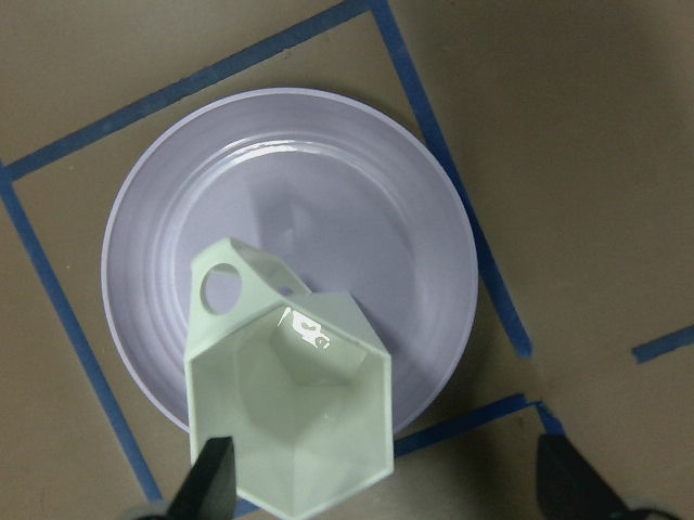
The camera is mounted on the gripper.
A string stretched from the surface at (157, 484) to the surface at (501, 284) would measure 0.25 metres.
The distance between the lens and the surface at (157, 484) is 0.32 metres.
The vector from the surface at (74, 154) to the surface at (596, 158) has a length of 0.30 metres.
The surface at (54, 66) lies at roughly 0.29 metres from the camera.
